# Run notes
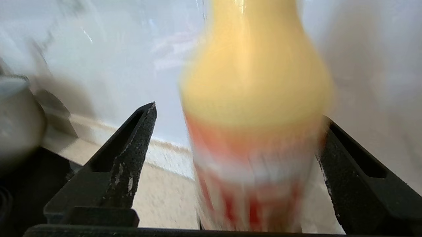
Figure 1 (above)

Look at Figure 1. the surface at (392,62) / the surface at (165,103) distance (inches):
9.5
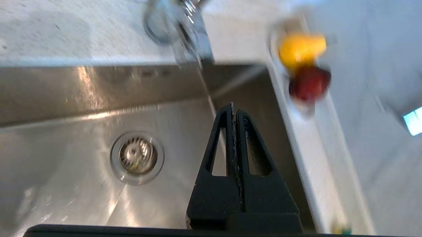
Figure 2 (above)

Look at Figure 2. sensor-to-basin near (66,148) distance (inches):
15.4
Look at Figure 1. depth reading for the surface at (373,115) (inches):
7.0
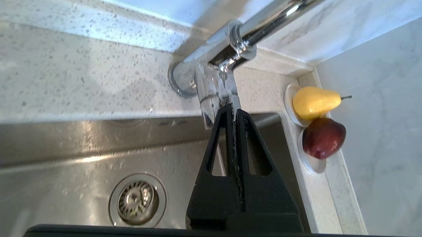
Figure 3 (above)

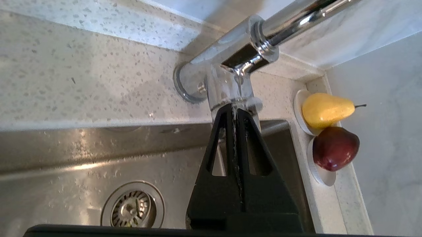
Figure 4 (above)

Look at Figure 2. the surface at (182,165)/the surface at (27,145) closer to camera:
surface at (27,145)
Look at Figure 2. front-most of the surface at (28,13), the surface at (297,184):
surface at (28,13)
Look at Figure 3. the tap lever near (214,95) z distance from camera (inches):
9.1
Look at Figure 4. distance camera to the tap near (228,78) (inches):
8.1
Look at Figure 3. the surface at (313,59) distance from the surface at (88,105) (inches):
18.7
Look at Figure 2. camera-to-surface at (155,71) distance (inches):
13.0
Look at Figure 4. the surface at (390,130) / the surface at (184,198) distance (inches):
17.3
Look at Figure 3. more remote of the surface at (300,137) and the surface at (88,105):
surface at (300,137)
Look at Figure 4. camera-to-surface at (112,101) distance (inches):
7.7
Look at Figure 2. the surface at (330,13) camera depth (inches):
18.3
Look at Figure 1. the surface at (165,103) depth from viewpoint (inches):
11.6
